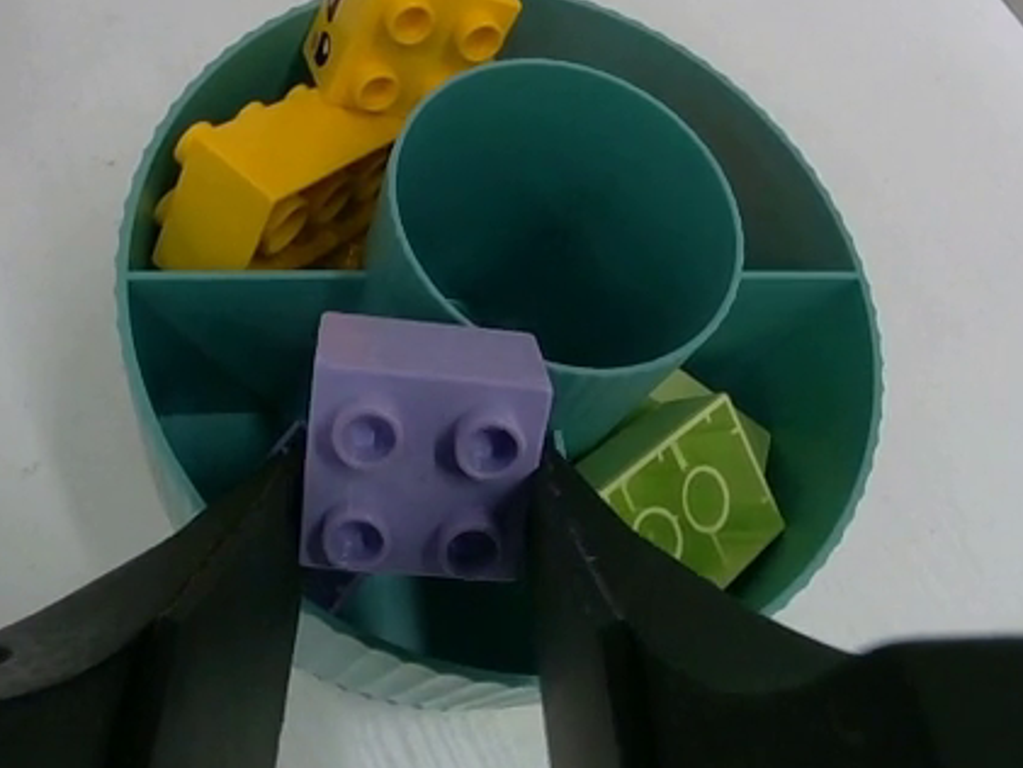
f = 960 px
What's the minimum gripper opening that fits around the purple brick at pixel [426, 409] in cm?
3.1 centimetres.
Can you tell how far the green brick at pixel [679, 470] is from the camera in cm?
18.2 centimetres.
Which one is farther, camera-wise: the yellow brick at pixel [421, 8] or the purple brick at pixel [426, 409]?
The yellow brick.
